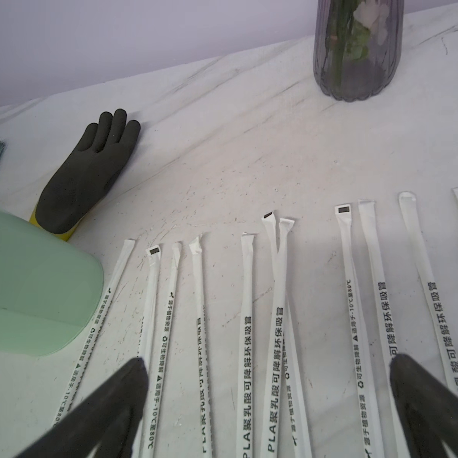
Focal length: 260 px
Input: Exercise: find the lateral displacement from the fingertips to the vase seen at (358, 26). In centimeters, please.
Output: 9 centimeters to the right
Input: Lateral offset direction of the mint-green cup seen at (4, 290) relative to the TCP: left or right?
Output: left
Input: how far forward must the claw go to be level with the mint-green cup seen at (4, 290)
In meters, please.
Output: 0.09 meters
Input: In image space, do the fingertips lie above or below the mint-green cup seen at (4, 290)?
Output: below
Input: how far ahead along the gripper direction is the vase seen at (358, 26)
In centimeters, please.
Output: 26 centimeters
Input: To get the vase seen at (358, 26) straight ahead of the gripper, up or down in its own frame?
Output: up
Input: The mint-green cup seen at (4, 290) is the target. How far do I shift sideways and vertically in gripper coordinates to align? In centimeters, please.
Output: 20 centimeters to the left, then 4 centimeters down
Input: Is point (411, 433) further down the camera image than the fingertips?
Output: yes
